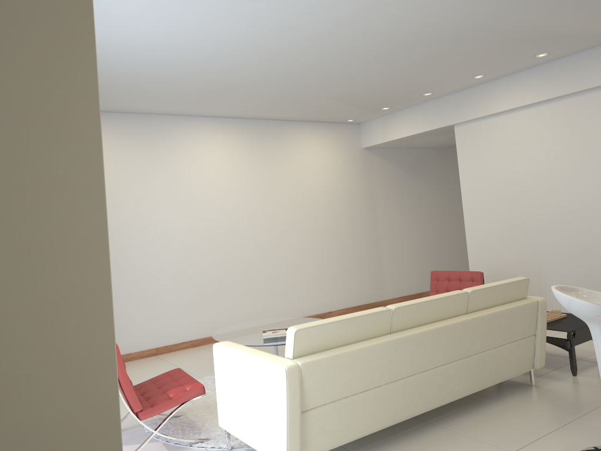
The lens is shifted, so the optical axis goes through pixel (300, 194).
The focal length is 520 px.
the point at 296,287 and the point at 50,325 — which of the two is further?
the point at 296,287

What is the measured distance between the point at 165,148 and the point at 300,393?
4.87 m

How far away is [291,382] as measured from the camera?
2895 millimetres

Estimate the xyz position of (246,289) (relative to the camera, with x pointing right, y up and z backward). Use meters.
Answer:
(-0.79, -1.38, -7.56)

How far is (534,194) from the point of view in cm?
654

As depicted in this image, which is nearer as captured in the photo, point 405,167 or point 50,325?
point 50,325

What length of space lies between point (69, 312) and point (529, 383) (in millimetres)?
4459

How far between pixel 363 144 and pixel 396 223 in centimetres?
156

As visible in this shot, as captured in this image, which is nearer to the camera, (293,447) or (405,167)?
(293,447)

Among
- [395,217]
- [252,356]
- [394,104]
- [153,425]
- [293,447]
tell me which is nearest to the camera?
[293,447]

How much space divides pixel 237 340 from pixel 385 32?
332 cm

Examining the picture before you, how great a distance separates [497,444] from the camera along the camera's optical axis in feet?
10.9

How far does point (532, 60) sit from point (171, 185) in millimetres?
4803

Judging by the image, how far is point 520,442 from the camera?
334 cm

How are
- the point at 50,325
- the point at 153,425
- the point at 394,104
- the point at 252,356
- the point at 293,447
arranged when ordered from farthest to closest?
the point at 394,104, the point at 153,425, the point at 252,356, the point at 293,447, the point at 50,325

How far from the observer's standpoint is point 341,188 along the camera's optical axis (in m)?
8.73

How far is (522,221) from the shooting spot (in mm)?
6697

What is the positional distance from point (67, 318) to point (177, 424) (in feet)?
12.1

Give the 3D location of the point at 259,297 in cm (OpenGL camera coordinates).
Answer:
(-61, -151, -766)

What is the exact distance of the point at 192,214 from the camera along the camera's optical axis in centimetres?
721

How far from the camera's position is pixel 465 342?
3757 mm

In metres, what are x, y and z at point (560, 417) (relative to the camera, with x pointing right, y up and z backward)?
(1.83, -1.57, -3.67)

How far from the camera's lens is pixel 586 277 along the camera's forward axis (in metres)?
6.05
